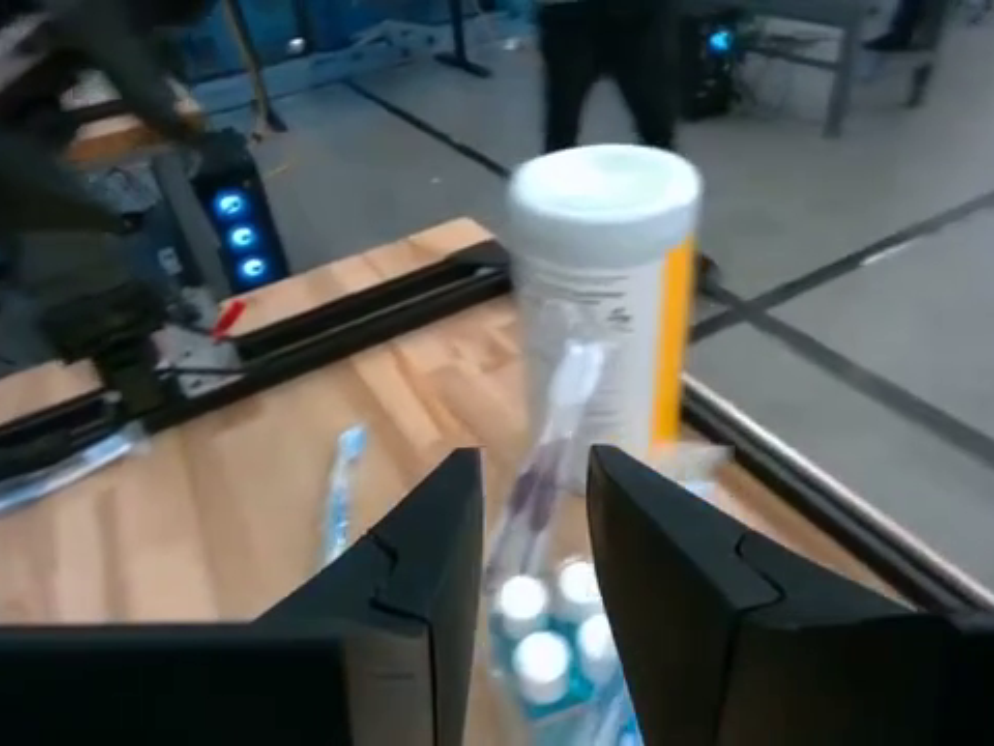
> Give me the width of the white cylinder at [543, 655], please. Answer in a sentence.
The true width of the white cylinder at [543, 655] is 2.2 centimetres.
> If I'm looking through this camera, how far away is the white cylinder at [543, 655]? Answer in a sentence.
The white cylinder at [543, 655] lies at roughly 28.4 centimetres from the camera.
